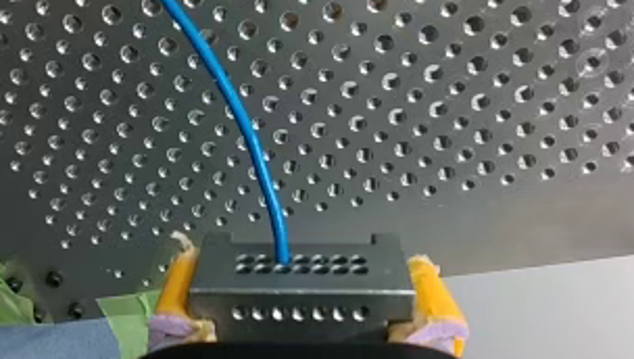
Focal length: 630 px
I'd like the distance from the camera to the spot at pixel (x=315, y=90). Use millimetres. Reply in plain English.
I'd say 309 mm.
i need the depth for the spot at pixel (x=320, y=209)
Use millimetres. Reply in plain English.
Looks like 357 mm.
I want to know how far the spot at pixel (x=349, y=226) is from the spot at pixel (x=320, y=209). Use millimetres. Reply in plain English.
Roughly 20 mm.
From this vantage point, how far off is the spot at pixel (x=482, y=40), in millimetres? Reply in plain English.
It's about 290 mm away.
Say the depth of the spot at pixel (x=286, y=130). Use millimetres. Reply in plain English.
Roughly 323 mm from the viewpoint.
